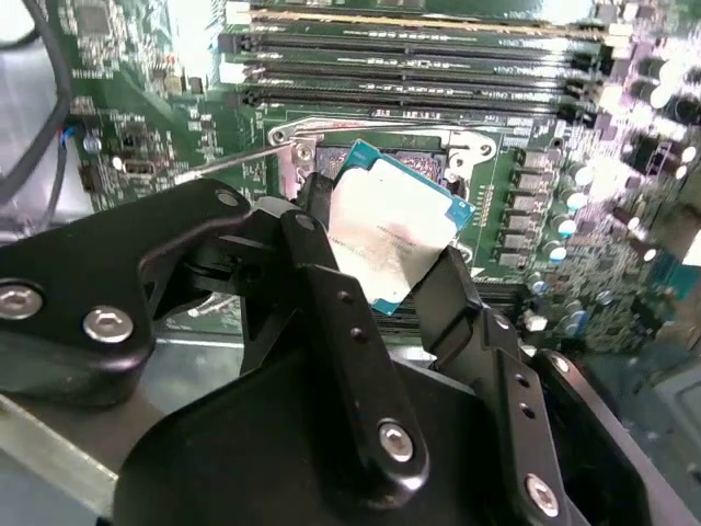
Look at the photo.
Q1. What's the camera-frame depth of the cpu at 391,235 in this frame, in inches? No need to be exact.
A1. Close to 6 inches.

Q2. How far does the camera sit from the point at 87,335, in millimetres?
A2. Depth: 61 millimetres.

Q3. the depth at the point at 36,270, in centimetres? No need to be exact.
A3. Somewhere near 7 centimetres.

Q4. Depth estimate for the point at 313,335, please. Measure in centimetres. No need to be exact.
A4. Roughly 8 centimetres from the viewpoint.

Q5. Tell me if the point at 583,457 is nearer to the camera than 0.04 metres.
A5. No

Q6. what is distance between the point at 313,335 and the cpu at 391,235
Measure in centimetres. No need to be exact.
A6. 7 centimetres or so.

